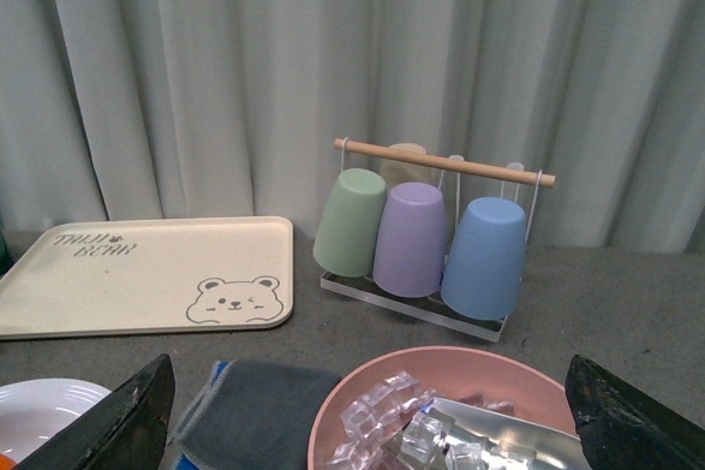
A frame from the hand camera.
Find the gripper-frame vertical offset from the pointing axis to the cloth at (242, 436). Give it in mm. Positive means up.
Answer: -269
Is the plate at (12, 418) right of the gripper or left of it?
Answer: left
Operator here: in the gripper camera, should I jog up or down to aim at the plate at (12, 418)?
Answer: down
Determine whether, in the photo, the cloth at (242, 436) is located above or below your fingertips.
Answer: below
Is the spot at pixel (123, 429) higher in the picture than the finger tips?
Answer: no
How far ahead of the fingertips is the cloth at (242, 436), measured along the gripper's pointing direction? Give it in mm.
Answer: 203
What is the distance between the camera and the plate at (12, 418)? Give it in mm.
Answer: 416
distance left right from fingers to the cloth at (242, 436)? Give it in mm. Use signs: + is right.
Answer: -77
